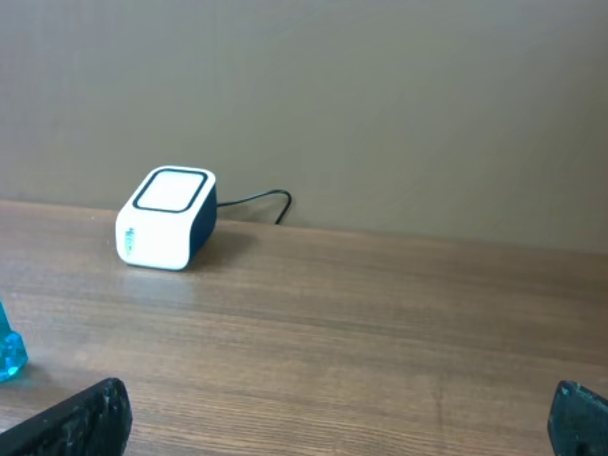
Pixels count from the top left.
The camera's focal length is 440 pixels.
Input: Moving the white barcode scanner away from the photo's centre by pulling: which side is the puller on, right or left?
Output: Left
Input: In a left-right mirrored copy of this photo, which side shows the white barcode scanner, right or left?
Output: Right
